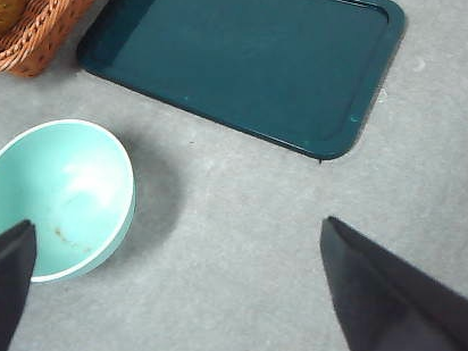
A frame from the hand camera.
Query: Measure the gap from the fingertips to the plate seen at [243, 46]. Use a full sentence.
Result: From the end effector fingertips to the plate seen at [243, 46] it is 0.350 meters.
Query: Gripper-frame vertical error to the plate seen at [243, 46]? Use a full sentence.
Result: The TCP, moving up or down in the gripper's frame to center on the plate seen at [243, 46], needs to go 0.038 meters down.
